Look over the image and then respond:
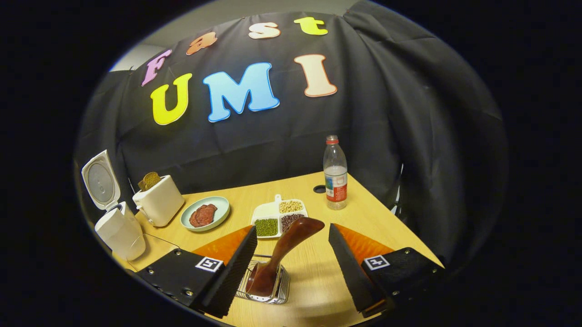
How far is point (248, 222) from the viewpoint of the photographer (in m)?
0.37

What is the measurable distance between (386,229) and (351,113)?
1.947 feet

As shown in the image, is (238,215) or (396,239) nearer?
(396,239)

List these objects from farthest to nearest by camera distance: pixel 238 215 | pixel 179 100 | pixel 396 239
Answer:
pixel 179 100 > pixel 238 215 > pixel 396 239

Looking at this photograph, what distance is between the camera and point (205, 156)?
2.097 feet

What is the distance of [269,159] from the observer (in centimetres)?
67.2

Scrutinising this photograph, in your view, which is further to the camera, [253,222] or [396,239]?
[253,222]

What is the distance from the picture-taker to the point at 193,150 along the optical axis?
0.62m

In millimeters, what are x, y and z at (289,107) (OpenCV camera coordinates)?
(-12, -301, 610)

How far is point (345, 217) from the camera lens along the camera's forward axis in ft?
1.07

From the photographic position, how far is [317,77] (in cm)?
57.1

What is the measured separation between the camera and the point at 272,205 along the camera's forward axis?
1.382ft

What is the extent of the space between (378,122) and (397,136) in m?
0.11

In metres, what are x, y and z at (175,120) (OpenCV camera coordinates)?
(-0.627, -0.280, 0.556)

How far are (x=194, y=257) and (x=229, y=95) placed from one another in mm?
712

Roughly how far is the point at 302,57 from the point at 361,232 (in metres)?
0.83

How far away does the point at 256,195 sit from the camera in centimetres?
51.9

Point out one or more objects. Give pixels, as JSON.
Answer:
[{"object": "wire chopstick holder", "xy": [283, 290]}]
